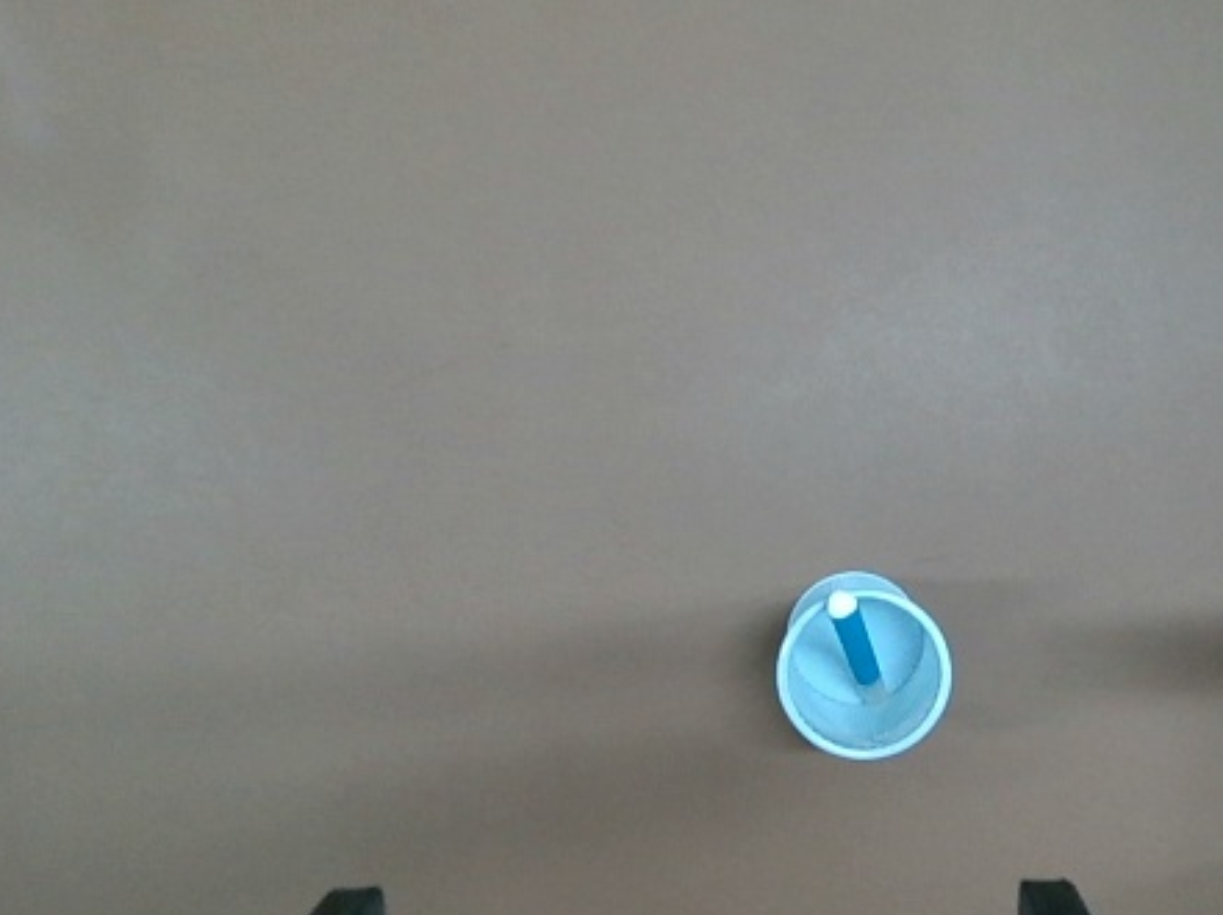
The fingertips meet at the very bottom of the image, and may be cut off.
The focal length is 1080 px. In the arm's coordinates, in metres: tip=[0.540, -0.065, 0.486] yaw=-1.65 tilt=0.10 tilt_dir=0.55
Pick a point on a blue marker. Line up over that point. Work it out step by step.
Blue marker: at (844, 608)
Where the gripper would land: (797, 585)
Error right in the image ≈ 0.027 m
Error up in the image ≈ -0.002 m
Image right, in the arm's axes = (cos(yaw), sin(yaw)) = (cos(-1.65), sin(-1.65)) = (-0.079, -0.997)
Image up, in the arm's axes = (-sin(yaw), cos(yaw)) = (0.997, -0.079)
Move = error right × image right + error up × image up = 0.027 × (-0.079, -0.997) + (-0.002) × (0.997, -0.079) = (-0.004, -0.027) m
New position = tip + move = (0.540, -0.065) + (-0.004, -0.027) = (0.536, -0.092) m
Length of the move = √((-0.004)² + (-0.027)²) = 0.027 m
Already lined up (within 0.02 m)? 0.027 ≥ 0.02, so no
